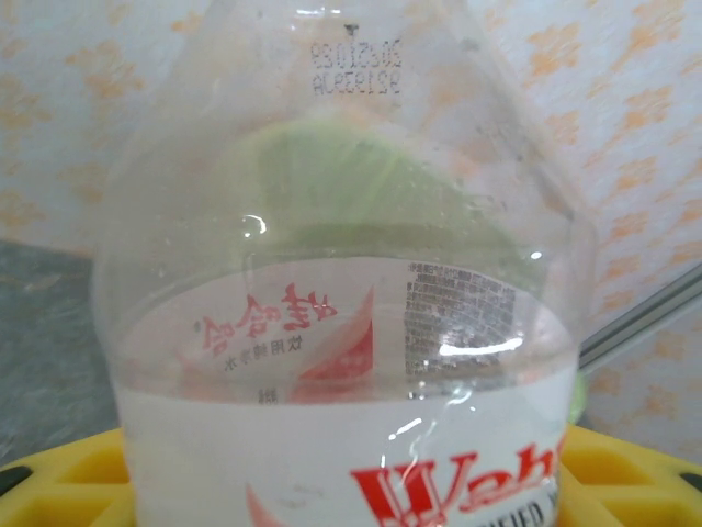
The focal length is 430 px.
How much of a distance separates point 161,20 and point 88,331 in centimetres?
30.5

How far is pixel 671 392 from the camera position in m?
0.690

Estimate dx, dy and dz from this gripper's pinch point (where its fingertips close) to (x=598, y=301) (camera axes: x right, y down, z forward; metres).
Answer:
(0.422, 0.027, 0.624)

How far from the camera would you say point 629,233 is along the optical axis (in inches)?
23.68

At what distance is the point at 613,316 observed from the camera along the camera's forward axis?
75.8 cm

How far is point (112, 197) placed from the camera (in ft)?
1.480

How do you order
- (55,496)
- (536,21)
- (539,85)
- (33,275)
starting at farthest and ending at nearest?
(33,275) → (539,85) → (536,21) → (55,496)

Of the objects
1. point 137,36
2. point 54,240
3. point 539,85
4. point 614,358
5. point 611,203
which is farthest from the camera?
point 614,358

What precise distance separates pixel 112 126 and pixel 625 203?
60.7cm

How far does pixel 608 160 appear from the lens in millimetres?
502

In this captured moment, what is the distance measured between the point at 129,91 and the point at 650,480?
43.7 cm

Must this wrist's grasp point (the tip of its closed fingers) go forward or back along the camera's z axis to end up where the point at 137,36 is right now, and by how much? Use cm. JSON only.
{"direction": "forward", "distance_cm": 25.6}

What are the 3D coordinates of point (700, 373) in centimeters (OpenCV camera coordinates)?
(54.9, 16.9, 66.2)

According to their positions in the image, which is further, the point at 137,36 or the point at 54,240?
the point at 54,240

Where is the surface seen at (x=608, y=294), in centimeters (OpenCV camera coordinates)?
(43.4, 5.0, 70.7)

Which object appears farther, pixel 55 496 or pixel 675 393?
pixel 675 393

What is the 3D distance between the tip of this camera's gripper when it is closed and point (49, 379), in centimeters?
41.4

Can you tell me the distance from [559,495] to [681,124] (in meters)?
0.573

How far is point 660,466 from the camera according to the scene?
0.214ft

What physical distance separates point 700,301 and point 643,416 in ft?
0.691

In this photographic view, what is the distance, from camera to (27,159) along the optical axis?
0.413 metres

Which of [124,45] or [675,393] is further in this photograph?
[675,393]

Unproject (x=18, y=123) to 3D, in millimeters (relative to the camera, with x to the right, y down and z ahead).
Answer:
(-297, -128, 388)

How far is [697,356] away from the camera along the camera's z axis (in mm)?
670

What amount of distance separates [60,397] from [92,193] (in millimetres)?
205

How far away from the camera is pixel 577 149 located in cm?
48.6

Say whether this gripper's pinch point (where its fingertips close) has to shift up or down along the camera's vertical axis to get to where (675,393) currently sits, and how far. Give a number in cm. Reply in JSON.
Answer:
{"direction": "down", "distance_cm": 17.2}
